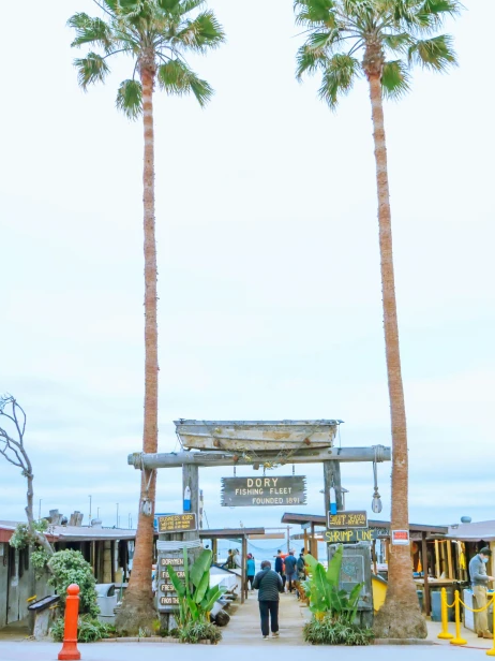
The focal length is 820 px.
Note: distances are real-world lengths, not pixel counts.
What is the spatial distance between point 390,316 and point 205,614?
7.63m

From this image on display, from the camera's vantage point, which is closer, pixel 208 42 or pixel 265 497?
pixel 265 497

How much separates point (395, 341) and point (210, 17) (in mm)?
10425

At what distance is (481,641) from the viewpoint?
17174mm

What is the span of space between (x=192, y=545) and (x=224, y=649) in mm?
3318

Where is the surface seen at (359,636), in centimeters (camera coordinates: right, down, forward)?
(222, 606, 1636)

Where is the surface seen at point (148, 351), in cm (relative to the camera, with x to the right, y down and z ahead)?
(-241, 51, 2007)

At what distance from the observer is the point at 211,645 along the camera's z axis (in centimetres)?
1611

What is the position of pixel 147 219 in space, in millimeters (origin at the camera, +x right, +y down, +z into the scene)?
(-2561, -2836, 21031)

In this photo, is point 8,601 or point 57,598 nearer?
point 57,598

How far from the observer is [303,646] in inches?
625

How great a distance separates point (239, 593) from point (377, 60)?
21.5 m

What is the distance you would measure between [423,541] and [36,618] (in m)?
11.1

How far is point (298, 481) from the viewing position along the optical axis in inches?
725

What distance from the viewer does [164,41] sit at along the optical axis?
22008 millimetres

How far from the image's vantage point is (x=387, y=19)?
2005 cm

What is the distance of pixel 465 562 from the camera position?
2990 cm

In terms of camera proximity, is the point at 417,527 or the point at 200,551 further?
the point at 417,527

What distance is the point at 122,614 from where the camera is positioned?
18117mm

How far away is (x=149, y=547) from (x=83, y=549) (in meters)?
13.5

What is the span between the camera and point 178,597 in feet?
57.1
